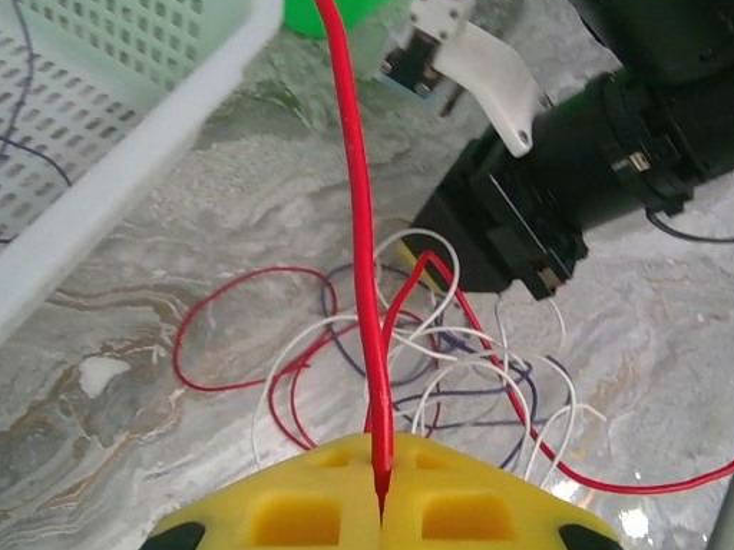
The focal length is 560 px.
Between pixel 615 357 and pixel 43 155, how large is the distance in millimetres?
337

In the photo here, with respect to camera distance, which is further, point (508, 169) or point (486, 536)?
point (508, 169)

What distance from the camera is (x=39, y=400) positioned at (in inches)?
10.09

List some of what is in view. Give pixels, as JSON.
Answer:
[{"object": "red wire", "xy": [354, 198]}]

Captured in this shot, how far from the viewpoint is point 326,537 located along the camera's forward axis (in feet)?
0.228

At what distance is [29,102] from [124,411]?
183 millimetres

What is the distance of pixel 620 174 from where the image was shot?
213mm

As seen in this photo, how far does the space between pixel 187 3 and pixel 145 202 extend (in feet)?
0.348

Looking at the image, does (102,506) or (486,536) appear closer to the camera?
(486,536)

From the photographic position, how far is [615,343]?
33.8 centimetres

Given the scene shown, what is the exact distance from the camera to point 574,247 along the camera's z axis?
24.1 cm

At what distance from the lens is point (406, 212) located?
34.4 centimetres

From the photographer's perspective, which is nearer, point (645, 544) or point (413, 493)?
point (413, 493)

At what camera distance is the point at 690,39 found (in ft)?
0.526

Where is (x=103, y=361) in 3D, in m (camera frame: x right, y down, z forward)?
(-0.125, 0.041, 0.269)

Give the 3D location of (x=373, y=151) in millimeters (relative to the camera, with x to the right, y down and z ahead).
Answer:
(4, -79, 358)

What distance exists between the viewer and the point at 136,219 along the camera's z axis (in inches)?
11.92

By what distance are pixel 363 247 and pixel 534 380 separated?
25.7 centimetres
